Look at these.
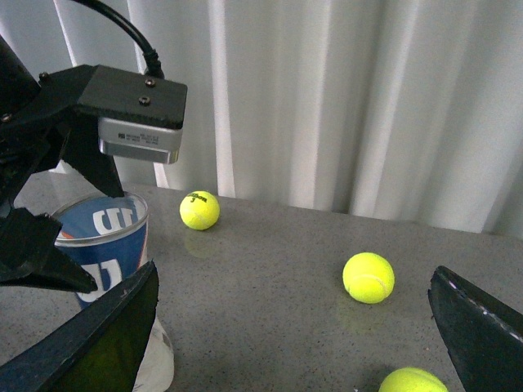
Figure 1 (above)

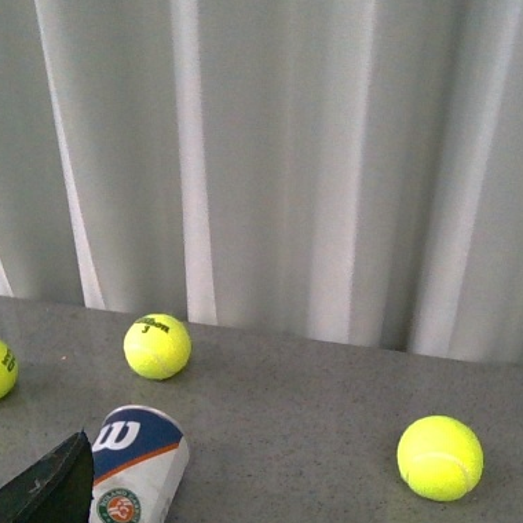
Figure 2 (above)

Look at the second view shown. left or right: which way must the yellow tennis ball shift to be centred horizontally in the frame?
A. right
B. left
A. right
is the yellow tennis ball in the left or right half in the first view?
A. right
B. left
A. right
